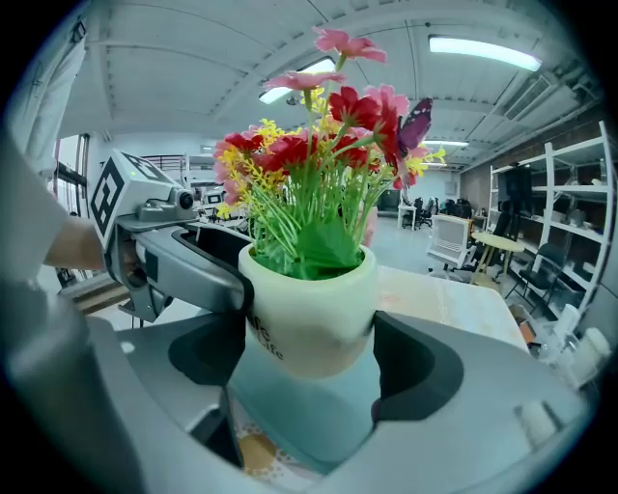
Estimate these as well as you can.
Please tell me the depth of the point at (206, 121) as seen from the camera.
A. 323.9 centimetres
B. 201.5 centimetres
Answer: B. 201.5 centimetres
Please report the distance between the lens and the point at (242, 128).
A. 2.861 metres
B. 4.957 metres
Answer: A. 2.861 metres
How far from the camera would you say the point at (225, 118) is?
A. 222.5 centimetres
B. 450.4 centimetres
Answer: A. 222.5 centimetres
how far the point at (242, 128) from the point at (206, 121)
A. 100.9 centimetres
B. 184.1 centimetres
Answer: A. 100.9 centimetres
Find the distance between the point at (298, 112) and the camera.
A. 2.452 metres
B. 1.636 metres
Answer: A. 2.452 metres
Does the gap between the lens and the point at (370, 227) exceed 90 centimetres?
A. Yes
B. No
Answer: A. Yes
